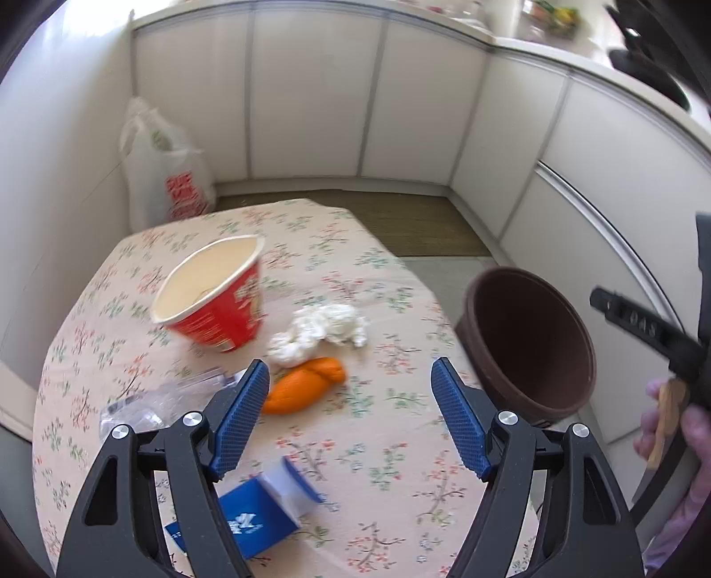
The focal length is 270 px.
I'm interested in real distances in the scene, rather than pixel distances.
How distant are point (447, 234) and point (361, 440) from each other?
2.914ft

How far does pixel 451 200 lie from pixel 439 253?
0.413 m

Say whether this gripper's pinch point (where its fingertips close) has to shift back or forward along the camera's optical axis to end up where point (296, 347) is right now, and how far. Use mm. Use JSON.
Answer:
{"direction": "forward", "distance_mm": 136}

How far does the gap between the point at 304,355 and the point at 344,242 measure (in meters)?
0.230

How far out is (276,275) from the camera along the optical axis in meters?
0.373

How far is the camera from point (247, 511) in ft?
0.496

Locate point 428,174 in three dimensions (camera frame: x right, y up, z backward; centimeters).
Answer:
(32.5, 49.6, -103.3)

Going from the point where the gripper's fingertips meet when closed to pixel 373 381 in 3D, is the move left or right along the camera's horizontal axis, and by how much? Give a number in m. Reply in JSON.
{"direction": "right", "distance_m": 0.025}

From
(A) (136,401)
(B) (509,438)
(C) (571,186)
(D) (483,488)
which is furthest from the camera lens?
(C) (571,186)

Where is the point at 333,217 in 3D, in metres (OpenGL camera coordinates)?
(-0.032, 0.140, -0.484)

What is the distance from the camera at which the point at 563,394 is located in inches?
12.93

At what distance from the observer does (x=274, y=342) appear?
27.6 cm

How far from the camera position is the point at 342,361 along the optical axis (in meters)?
0.301

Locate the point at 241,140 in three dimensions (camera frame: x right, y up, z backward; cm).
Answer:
(-37.2, 52.1, -77.3)

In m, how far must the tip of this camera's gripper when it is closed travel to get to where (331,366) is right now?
0.144

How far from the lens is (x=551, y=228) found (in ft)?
1.977

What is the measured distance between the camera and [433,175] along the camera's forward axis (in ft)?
3.406

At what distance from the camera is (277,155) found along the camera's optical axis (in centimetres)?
85.5

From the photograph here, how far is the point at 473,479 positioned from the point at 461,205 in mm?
1081

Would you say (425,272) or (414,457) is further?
(425,272)

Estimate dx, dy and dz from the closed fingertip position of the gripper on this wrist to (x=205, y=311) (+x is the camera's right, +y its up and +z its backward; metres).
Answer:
(-0.134, 0.018, -0.100)

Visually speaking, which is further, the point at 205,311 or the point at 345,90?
the point at 345,90

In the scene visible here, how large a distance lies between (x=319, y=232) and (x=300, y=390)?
0.910 ft

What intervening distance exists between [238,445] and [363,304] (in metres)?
0.290

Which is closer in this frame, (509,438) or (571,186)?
(509,438)

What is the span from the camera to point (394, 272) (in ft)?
1.338

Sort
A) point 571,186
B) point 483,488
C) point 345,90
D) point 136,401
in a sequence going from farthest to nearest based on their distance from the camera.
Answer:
point 345,90 → point 571,186 → point 483,488 → point 136,401
